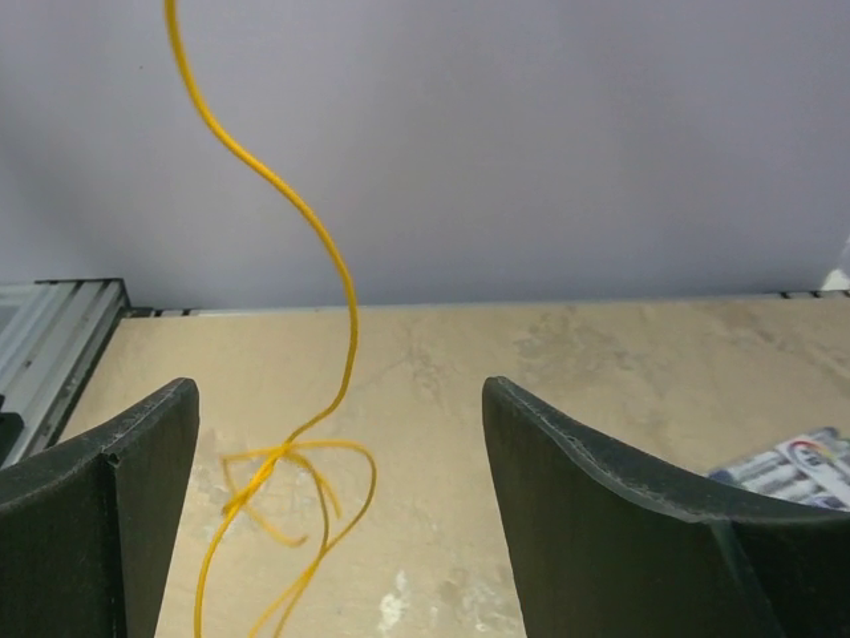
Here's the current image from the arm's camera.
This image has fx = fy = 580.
The approach depth from the fingertips to the knot near <283, 452> is about 115 millimetres.
With the gripper as reference, the knot near <283, 452> sits to the left.
